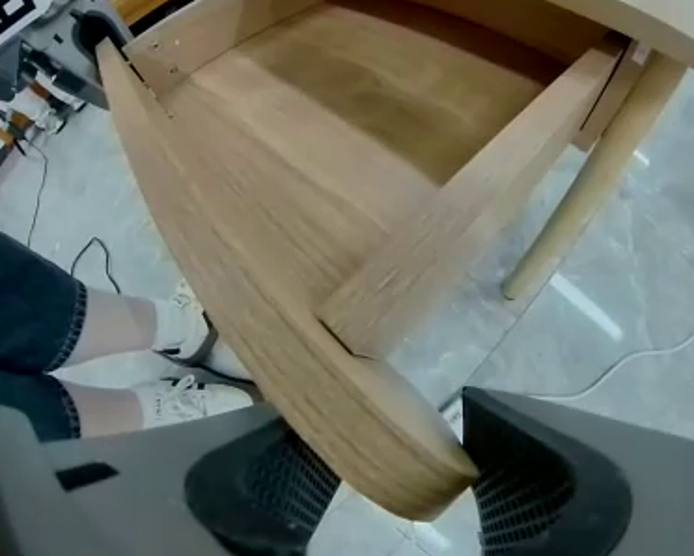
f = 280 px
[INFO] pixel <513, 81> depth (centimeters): 15.2
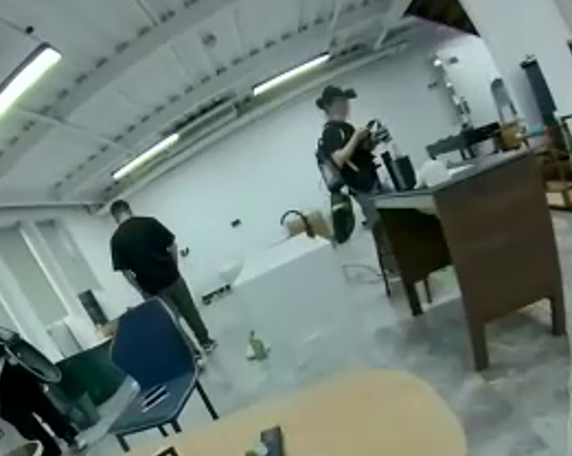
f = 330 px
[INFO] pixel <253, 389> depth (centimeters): 187.9
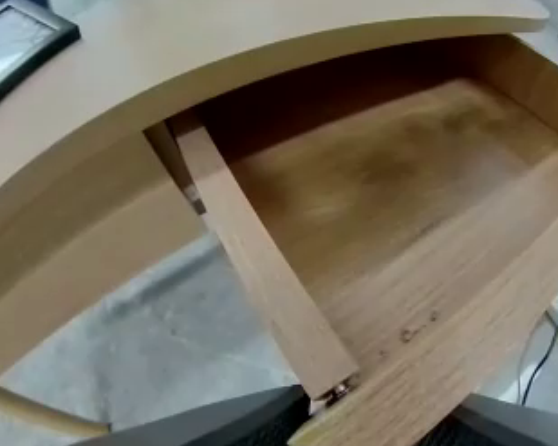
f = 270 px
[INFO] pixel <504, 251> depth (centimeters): 11.3
